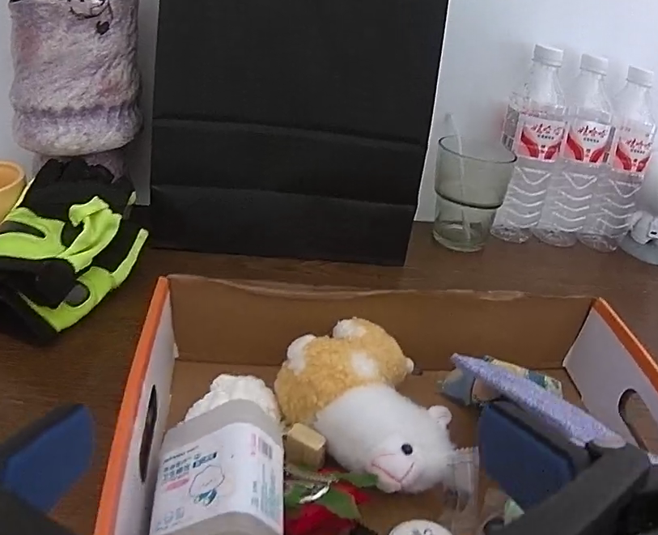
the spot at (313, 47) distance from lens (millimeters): 501
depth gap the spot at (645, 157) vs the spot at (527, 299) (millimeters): 203
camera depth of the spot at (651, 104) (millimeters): 623
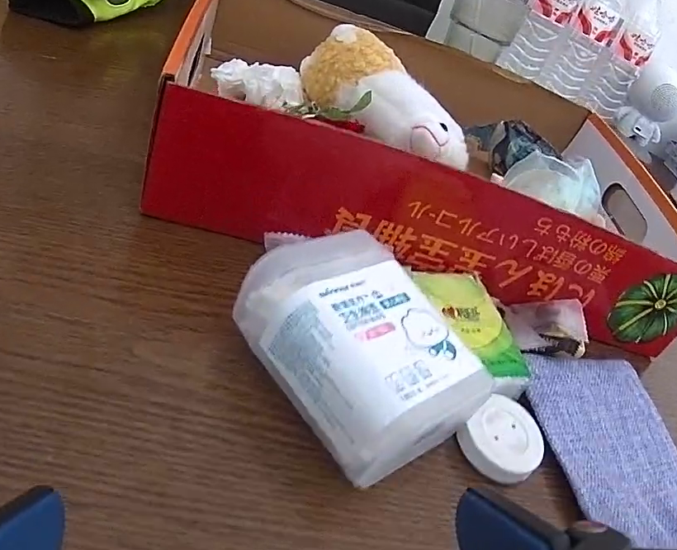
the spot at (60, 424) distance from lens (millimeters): 183
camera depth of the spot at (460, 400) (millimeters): 209
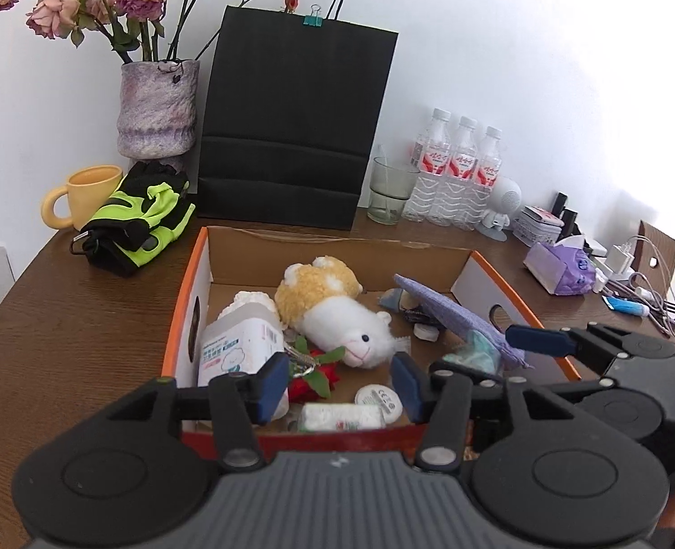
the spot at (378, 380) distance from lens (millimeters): 292
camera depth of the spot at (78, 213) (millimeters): 376
